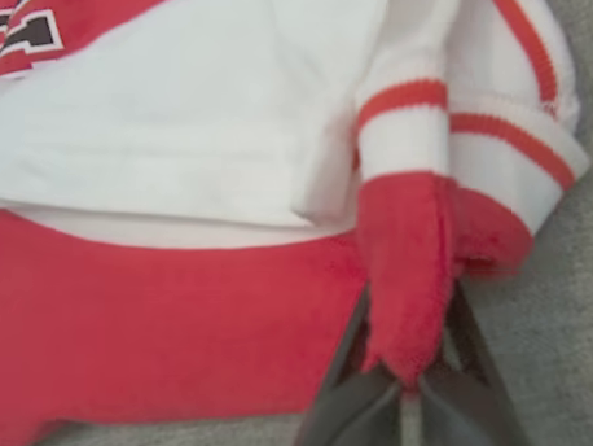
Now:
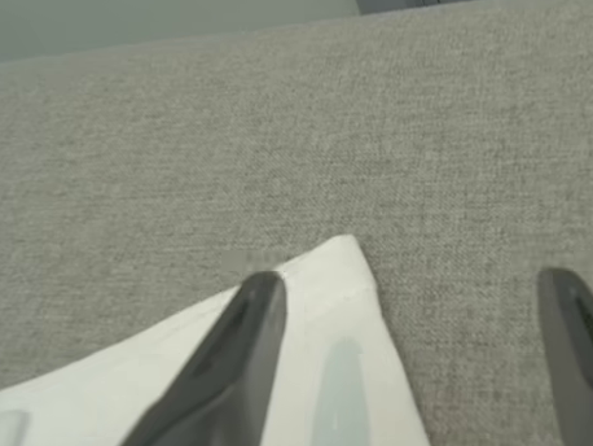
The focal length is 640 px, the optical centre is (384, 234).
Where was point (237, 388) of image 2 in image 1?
on the gripper
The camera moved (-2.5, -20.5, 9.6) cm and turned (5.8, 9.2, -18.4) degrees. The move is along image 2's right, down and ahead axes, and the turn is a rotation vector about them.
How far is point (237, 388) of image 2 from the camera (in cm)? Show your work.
Same point in image 1: it moves with the camera, so can't triangulate
Estimated depth ≈ 8.0 cm
